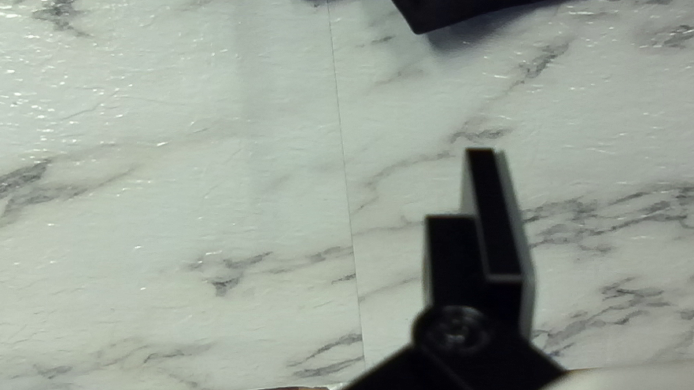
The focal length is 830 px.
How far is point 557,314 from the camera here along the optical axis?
1.602 feet

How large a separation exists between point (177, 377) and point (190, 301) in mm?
48

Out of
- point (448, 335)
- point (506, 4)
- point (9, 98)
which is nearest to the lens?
point (448, 335)

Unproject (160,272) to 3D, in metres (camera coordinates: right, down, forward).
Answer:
(-0.108, 0.045, 0.492)

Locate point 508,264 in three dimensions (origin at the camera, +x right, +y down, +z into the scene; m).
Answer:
(0.022, 0.009, 0.113)

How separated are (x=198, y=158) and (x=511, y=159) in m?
0.180

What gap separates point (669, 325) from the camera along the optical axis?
0.486 m

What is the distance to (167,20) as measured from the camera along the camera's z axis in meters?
0.465

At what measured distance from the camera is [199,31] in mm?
465

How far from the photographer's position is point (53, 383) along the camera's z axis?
1.665 ft

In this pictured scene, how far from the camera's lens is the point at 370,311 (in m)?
0.492

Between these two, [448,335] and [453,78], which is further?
[453,78]

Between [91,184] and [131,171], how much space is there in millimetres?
25

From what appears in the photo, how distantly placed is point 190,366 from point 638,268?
10.70 inches

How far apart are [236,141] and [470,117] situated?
5.29 inches

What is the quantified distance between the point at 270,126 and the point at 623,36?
206mm

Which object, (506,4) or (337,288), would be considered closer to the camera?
(506,4)

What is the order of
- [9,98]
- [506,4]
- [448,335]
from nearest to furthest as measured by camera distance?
[448,335] < [506,4] < [9,98]

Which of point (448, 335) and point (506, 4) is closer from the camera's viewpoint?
point (448, 335)

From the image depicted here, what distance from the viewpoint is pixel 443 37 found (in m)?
0.461

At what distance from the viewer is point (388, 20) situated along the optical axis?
460mm

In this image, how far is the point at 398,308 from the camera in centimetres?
49.1

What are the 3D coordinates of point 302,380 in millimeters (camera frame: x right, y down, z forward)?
(-26, 111, 502)
